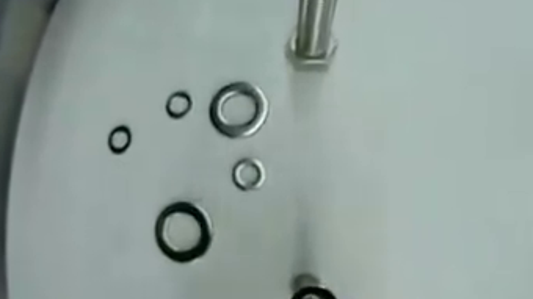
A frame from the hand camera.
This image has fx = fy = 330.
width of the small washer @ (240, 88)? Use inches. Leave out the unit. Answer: 1.4
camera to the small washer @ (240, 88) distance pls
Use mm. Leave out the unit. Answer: 205
